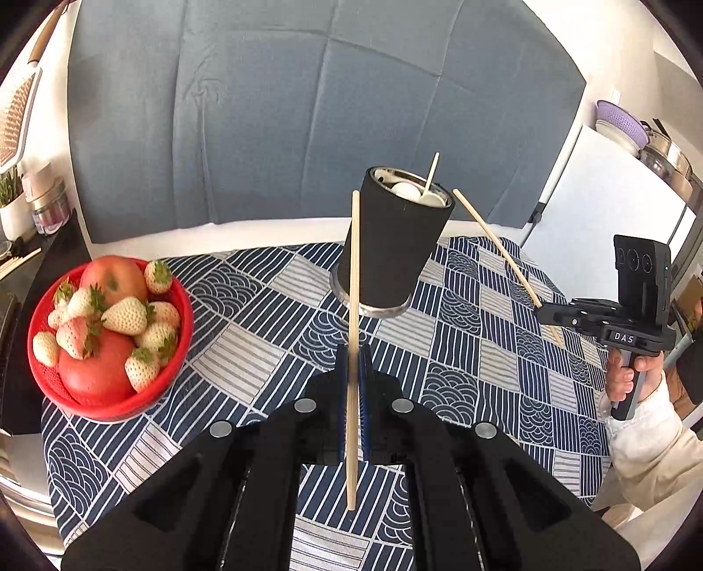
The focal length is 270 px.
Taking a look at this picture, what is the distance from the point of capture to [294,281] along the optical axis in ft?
1.16

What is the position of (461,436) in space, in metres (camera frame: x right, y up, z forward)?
(0.034, -0.046, 0.068)

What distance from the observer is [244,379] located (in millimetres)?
238

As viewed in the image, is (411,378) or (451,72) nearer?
(411,378)

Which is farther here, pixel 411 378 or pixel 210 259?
pixel 210 259

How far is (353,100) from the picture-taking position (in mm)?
335

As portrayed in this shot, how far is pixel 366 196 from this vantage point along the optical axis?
0.27m

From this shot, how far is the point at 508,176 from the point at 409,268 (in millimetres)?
521

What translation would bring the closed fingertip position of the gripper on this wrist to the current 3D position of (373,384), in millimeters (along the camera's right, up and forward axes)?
(8, 0, -40)

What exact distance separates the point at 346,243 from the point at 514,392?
303mm

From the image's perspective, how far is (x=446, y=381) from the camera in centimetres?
29.5

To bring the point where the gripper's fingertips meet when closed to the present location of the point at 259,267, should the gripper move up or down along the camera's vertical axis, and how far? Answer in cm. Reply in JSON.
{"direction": "up", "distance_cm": 6.0}

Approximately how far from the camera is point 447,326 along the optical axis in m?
0.36

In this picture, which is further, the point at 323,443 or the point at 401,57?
the point at 401,57

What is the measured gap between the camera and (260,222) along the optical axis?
431 mm

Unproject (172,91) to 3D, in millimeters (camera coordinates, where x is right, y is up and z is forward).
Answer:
(-229, 251, 221)

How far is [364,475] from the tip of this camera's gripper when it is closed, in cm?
14.8

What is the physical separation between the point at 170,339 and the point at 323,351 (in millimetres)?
162

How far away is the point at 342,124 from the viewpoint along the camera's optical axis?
1.178 ft

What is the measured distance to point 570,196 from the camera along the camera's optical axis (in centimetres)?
66.4

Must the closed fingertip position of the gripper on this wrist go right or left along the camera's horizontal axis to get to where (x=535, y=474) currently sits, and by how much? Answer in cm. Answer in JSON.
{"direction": "right", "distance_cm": 4.6}

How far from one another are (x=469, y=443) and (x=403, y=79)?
0.46 metres

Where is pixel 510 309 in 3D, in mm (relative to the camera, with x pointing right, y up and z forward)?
(296, -45, 436)

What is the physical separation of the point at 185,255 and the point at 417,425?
38.5 centimetres

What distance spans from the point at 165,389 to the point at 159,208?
0.30m

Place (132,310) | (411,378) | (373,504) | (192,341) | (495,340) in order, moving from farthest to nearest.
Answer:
(495,340) > (411,378) > (192,341) > (373,504) > (132,310)

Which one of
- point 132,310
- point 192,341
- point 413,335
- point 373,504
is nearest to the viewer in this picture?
point 132,310
